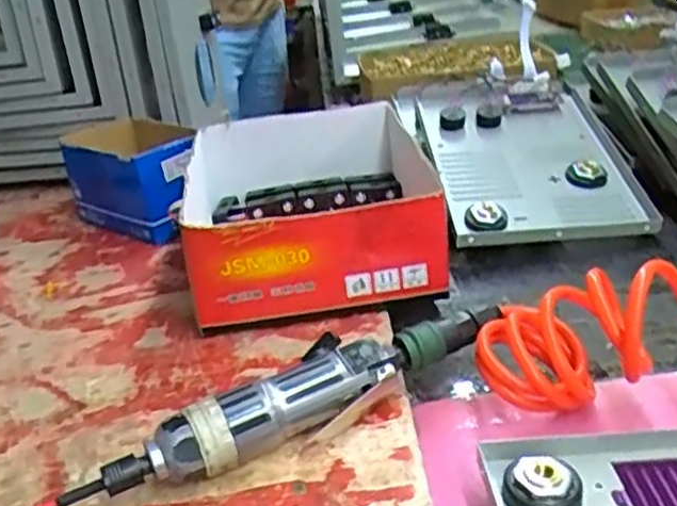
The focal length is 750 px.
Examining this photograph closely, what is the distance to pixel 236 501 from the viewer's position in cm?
41.2

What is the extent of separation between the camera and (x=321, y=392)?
44.6cm

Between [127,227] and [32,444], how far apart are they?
0.347 m

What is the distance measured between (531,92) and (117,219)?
482mm

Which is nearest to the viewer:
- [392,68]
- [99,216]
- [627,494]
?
[627,494]

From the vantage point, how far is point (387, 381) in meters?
0.456

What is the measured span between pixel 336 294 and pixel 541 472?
23.5 centimetres

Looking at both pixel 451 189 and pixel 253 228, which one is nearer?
pixel 253 228

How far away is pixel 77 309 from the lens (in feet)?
2.168

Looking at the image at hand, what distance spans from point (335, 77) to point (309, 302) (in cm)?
78.3

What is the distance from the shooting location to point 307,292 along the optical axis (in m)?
0.568

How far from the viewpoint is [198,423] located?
1.368 ft

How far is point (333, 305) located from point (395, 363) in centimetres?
11.7

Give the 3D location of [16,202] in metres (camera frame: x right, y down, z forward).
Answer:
(-0.437, -0.068, 1.008)

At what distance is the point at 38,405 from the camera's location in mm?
525

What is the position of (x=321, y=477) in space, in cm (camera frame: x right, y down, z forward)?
(-1.0, 12.9, 42.2)

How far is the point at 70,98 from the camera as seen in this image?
93.6cm

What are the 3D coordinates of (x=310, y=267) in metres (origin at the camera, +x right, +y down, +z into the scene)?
(-0.021, 0.011, 0.556)

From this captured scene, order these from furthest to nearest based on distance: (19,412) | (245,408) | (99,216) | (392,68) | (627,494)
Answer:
1. (392,68)
2. (99,216)
3. (19,412)
4. (245,408)
5. (627,494)

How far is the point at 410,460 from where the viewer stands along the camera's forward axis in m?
0.429

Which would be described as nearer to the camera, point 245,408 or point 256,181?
point 245,408

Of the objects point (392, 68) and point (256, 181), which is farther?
point (392, 68)

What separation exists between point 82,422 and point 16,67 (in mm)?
605
